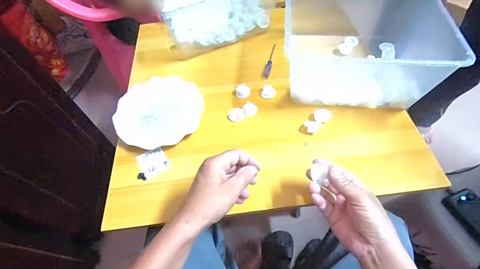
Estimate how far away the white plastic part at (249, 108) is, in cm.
54.3
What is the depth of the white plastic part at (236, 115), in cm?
53.5
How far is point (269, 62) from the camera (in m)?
0.61
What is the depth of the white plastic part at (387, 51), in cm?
59.9
